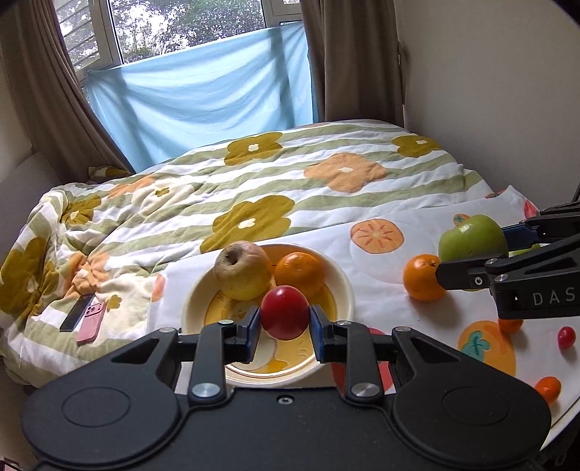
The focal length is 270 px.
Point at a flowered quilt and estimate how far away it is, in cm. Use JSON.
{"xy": [107, 239], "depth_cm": 84.8}
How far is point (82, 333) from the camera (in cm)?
54.1
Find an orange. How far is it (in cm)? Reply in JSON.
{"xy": [419, 280], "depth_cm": 28.6}
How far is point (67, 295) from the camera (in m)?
0.657
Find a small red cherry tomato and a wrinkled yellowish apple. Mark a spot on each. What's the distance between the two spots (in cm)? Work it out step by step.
Small red cherry tomato: at (285, 313), depth ≈ 13.8 cm
Wrinkled yellowish apple: at (242, 269), depth ≈ 30.0 cm
Difference across the image ≈ 5.0 cm
Depth difference = 30.0 − 13.8 = 16.2 cm
Distance = √(difference across the image² + depth difference²) = √(5.0² + 16.2²) = 17.0 cm
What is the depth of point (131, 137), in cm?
132.7
